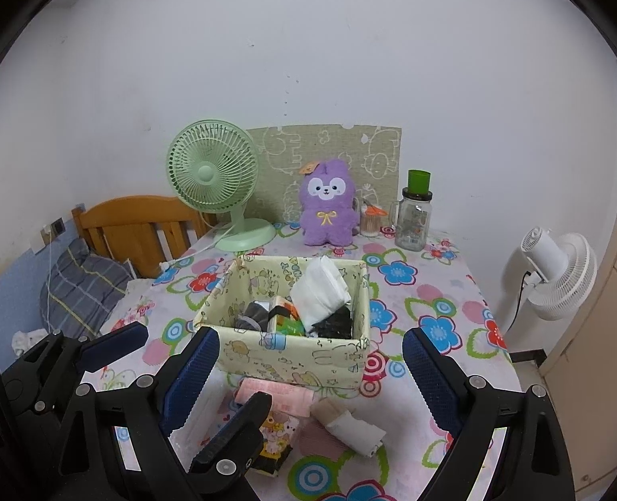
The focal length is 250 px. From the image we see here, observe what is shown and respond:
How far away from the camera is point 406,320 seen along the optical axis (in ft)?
1.203

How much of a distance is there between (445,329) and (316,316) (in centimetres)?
21.4

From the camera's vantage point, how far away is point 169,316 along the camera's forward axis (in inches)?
15.43

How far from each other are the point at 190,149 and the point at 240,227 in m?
0.254

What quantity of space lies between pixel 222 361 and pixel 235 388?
0.043 meters

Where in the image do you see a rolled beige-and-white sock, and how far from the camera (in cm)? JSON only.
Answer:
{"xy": [348, 426], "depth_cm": 21.4}

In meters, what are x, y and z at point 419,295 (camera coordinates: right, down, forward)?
(0.205, 0.081, 0.419)

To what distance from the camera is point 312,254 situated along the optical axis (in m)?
0.568

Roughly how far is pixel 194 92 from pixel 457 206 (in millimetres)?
850

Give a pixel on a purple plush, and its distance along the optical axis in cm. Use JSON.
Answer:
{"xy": [328, 204], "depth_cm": 57.0}

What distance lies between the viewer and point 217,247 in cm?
61.7

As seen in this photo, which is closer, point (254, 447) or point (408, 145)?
point (254, 447)

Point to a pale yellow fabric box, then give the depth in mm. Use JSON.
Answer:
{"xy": [296, 358], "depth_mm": 241}

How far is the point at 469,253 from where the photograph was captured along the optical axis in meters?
0.672

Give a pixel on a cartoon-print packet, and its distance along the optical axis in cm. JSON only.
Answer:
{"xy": [274, 440], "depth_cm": 19.7}

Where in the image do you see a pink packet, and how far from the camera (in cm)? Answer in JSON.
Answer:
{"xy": [278, 394], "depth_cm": 26.1}

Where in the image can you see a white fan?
(560, 277)

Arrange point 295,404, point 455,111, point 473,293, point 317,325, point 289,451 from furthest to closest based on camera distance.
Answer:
point 455,111, point 473,293, point 317,325, point 295,404, point 289,451

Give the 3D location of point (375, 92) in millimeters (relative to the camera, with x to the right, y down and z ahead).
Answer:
(168, -406, 519)

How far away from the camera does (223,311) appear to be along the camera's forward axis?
310mm

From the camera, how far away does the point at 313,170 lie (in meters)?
0.606

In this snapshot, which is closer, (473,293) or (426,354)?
(426,354)

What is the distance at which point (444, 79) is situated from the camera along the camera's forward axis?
0.454 m
